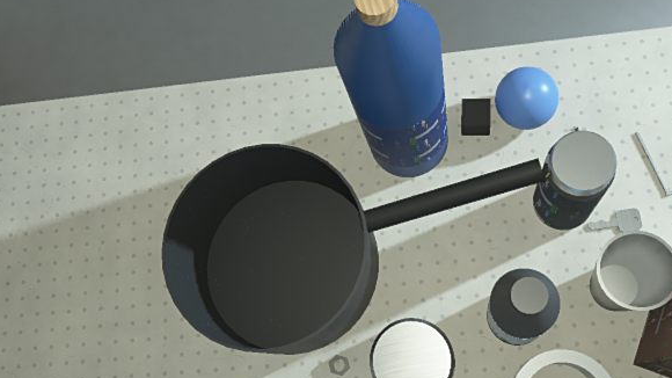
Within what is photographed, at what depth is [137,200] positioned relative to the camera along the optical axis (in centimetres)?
85.5

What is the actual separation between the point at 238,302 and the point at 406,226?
0.200m

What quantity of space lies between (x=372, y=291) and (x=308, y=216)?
11.2cm

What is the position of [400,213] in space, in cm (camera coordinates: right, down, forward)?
(5.9, 2.3, 67.3)

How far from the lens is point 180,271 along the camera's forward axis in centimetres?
73.8

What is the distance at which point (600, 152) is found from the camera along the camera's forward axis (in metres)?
0.626

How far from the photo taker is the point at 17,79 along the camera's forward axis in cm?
192.0

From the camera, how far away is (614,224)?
0.750 m

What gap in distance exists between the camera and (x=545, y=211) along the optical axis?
72.2 cm

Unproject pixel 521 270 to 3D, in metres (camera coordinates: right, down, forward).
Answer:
(0.164, 0.072, 0.637)

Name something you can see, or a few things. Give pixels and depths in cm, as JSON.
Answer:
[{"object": "key", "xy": [621, 222], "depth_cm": 74.9}, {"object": "ball", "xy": [526, 97], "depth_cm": 73.9}, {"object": "pot", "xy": [290, 246], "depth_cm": 80.4}]

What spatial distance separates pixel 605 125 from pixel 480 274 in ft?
0.694

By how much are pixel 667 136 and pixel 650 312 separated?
7.52 inches

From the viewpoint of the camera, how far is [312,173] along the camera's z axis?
780 millimetres

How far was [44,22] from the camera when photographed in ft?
6.406
